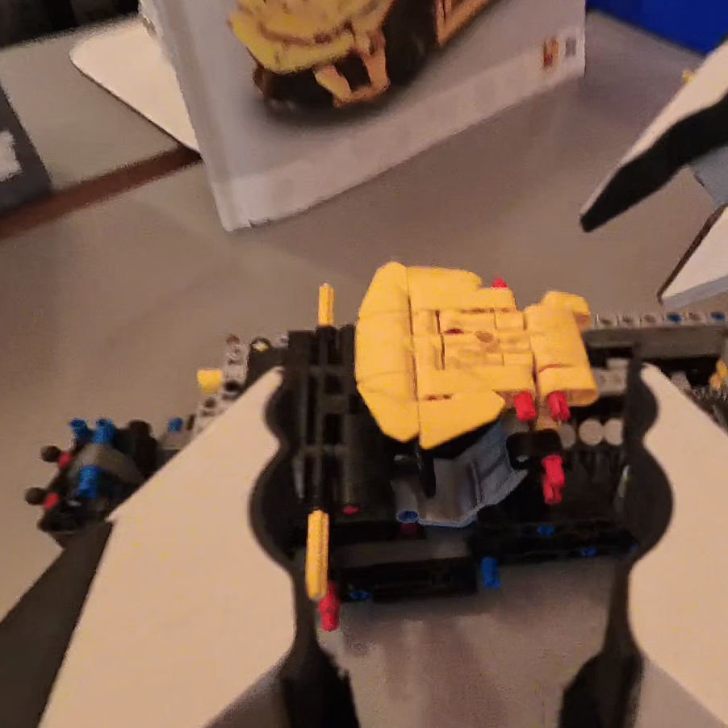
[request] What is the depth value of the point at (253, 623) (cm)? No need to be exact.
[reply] Looks like 8 centimeters.
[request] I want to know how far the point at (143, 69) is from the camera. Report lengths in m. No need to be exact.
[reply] The camera is 0.44 meters from the point at (143, 69).
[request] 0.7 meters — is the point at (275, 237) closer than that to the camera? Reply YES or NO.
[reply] YES
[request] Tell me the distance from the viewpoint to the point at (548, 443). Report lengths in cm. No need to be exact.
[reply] I'd estimate 17 centimeters.
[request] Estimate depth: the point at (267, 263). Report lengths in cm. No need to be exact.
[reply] The depth is 32 centimeters.
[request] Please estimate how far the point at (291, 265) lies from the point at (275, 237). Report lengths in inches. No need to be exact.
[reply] I'd say 1 inch.
